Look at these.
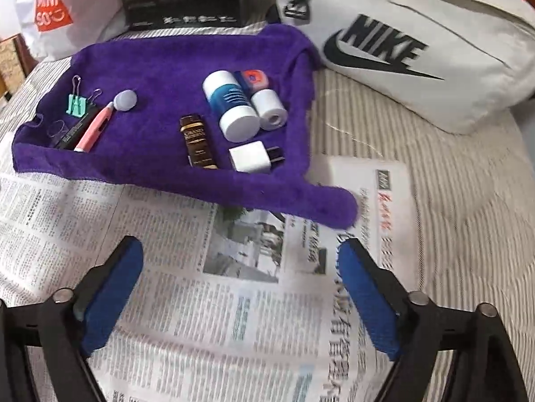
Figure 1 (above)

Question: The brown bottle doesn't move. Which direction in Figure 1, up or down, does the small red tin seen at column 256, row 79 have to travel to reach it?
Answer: down

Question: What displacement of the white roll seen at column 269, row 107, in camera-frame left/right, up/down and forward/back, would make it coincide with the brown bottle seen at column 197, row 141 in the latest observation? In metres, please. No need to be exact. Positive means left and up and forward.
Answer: [0.07, -0.03, 0.01]

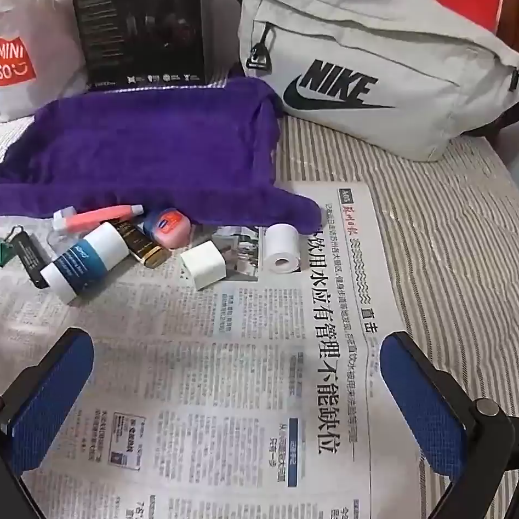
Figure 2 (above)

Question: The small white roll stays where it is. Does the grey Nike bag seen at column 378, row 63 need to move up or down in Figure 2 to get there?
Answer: down

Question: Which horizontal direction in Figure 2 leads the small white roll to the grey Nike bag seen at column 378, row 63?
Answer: right

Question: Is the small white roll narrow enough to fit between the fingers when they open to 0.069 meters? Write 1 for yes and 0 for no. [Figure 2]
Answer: 1

